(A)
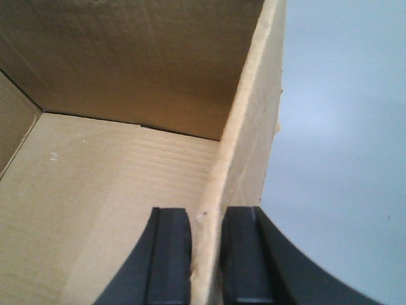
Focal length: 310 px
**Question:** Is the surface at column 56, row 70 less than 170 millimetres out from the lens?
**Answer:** No.

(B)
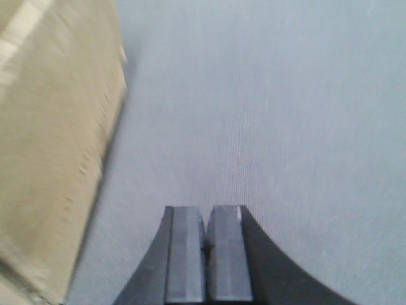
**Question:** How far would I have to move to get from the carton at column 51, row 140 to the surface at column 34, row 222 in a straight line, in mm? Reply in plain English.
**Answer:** About 57 millimetres.

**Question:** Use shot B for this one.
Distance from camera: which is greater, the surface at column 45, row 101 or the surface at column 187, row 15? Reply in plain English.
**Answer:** The farther one is the surface at column 187, row 15.

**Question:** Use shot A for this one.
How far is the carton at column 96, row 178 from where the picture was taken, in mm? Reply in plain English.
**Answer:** 339 millimetres.

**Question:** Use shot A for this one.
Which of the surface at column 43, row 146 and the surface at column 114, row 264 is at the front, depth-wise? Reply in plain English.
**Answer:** The surface at column 114, row 264 is nearer.

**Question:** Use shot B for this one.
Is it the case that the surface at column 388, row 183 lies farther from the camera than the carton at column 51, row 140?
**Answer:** Yes.

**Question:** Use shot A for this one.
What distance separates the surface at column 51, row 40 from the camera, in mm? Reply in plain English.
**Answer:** The depth is 275 millimetres.

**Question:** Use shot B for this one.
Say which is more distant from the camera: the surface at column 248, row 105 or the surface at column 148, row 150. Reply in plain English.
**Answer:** The farther one is the surface at column 248, row 105.

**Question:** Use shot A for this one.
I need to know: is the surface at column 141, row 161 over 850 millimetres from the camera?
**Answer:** No.

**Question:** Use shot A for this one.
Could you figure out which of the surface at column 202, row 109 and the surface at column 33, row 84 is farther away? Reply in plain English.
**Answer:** The surface at column 33, row 84 is further.

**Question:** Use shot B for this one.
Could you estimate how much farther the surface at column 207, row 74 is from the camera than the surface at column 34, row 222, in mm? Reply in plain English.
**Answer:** By about 302 millimetres.

